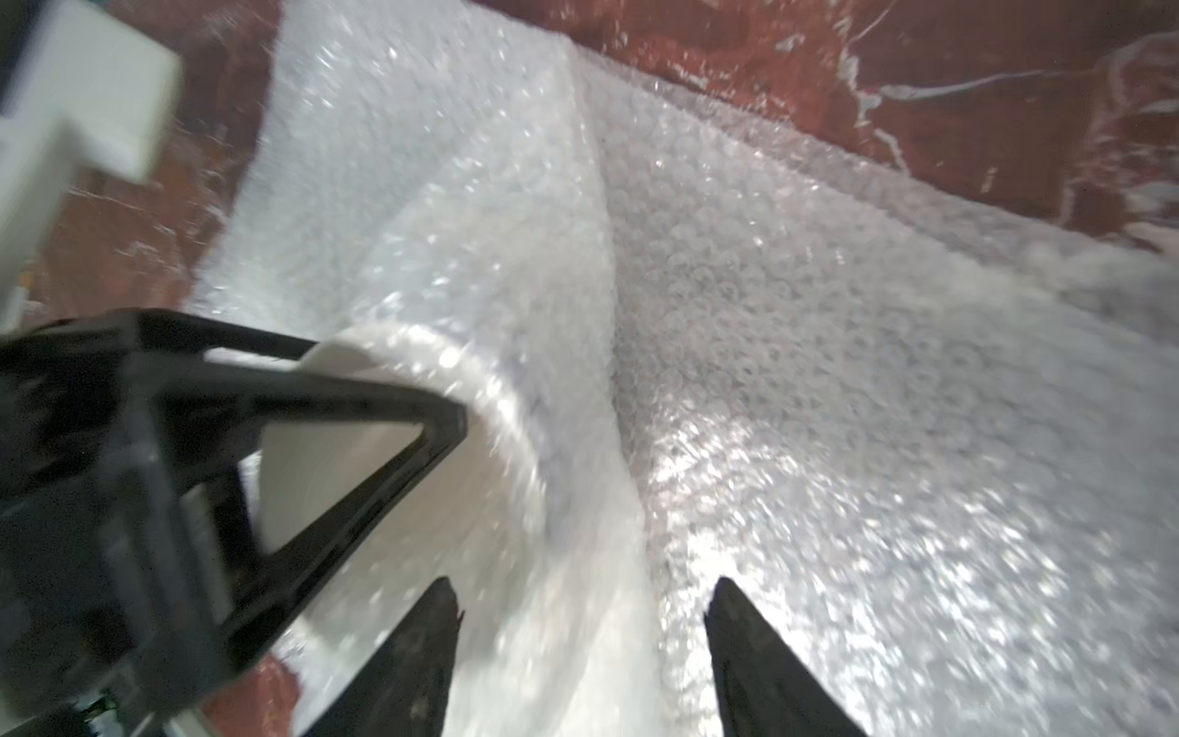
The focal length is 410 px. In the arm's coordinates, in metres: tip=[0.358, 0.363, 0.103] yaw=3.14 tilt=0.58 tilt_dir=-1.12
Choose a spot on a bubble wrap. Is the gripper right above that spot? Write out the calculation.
Bubble wrap: pixel (894, 390)
Going straight down, the gripper lands at: (636, 501)
Error right in the image: about 0.094 m
Error up in the image: about 0.045 m
Image right, in the arm's axes = (cos(yaw), sin(yaw)) = (cos(3.14), sin(3.14)) = (-1.000, 0.002)
Image up, in the arm's axes = (-sin(yaw), cos(yaw)) = (-0.002, -1.000)
Move = error right * image right + error up * image up = 0.094 * (-1.000, 0.002) + 0.045 * (-0.002, -1.000) = (-0.094, -0.045) m
Target = tip + move = (0.358, 0.363) + (-0.094, -0.045) = (0.264, 0.318) m
Distance to move = sqrt((-0.094)^2 + (-0.045)^2) = 0.104 m
Lined up (within 0.02 m)? 0.104 >= 0.02, so no
